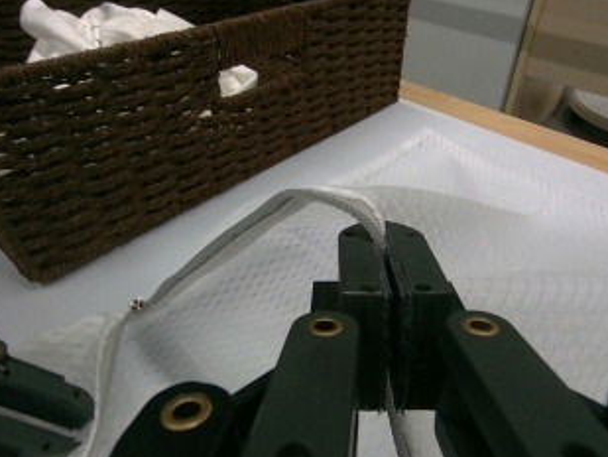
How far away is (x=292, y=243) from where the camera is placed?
0.290 meters

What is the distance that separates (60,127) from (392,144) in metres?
0.261

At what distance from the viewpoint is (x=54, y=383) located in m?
0.186

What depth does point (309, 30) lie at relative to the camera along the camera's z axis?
1.073 ft

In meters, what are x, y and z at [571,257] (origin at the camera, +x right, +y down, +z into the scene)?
(0.177, 0.019, 0.268)

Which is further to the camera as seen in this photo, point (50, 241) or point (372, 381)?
point (50, 241)

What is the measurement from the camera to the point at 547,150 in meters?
0.387

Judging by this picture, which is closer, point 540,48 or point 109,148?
point 109,148

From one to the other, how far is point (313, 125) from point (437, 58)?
126.8cm

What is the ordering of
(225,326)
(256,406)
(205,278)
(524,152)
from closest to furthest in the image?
(256,406) < (225,326) < (205,278) < (524,152)

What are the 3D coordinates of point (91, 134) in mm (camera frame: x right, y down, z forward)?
(-118, -52, 249)

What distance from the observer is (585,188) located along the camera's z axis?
0.326m

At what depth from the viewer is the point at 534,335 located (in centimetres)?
22.3

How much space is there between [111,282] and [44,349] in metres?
0.051

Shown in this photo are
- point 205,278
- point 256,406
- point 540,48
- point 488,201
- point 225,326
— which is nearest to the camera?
point 256,406

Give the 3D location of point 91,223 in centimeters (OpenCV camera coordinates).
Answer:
(-12.9, -0.3, 27.1)

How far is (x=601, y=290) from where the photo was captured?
24.5cm

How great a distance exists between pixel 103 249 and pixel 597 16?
1.381 metres

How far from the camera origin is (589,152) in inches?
15.29

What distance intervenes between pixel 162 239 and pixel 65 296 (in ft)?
0.216

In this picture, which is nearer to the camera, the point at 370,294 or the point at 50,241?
the point at 370,294

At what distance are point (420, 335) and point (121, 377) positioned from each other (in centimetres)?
19.0

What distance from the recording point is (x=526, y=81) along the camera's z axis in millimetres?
1374
